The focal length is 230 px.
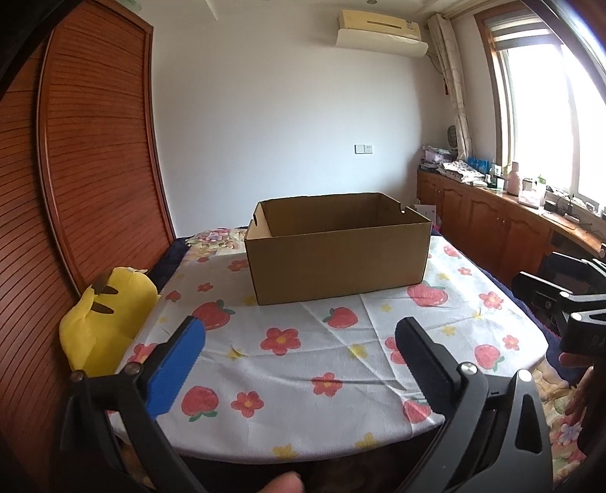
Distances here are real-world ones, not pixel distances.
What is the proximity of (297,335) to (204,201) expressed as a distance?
2.060 metres

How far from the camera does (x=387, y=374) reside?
0.237 meters

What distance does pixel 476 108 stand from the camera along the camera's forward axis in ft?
4.280

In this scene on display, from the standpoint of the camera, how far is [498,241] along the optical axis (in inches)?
44.37

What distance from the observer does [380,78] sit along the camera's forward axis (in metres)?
1.621

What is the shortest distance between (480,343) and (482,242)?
149.5cm

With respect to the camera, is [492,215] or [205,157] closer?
[492,215]

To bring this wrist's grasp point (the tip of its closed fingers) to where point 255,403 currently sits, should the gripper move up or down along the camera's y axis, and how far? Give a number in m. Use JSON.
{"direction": "down", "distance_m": 0.134}

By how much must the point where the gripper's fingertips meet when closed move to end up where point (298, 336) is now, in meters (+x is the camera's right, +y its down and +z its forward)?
(-0.004, 0.084, 0.184)

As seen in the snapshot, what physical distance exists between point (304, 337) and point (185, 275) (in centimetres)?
32.9

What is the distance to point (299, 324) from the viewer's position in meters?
0.336

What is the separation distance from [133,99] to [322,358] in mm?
1234

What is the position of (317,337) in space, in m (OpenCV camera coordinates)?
(0.022, 0.119, 0.309)

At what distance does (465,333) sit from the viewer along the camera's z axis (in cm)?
26.7

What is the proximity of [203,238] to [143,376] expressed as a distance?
131.1cm

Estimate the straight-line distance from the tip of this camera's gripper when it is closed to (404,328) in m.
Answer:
0.059

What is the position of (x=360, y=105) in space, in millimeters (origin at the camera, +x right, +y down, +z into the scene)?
(531, -1315, 1751)

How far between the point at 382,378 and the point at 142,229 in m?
1.056

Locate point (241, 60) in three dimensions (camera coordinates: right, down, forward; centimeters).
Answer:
(-52.3, -167.6, 148.4)

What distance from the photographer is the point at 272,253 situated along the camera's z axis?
0.337m

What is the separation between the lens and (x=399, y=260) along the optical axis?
36.6cm

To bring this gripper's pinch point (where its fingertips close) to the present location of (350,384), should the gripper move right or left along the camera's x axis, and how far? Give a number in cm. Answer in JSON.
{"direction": "right", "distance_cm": 5.7}

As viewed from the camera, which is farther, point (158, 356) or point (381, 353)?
point (381, 353)

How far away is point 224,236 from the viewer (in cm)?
130.3

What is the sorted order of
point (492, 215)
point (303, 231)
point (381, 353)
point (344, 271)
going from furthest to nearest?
point (492, 215) > point (303, 231) > point (344, 271) > point (381, 353)

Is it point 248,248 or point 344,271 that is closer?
point 248,248

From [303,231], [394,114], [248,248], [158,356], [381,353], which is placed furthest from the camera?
[394,114]
